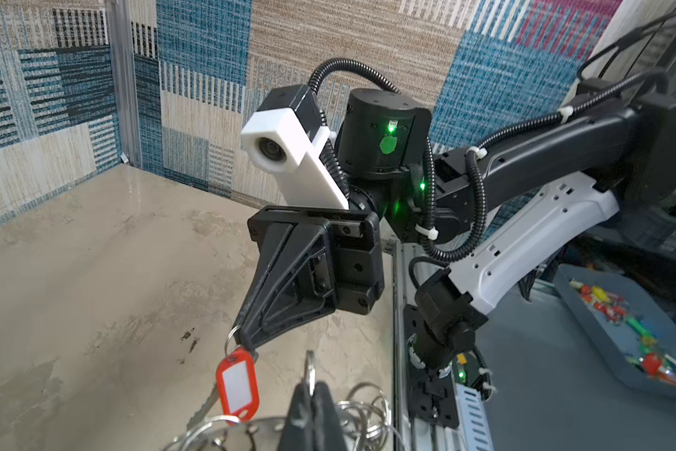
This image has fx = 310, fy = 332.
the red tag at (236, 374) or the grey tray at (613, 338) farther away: the grey tray
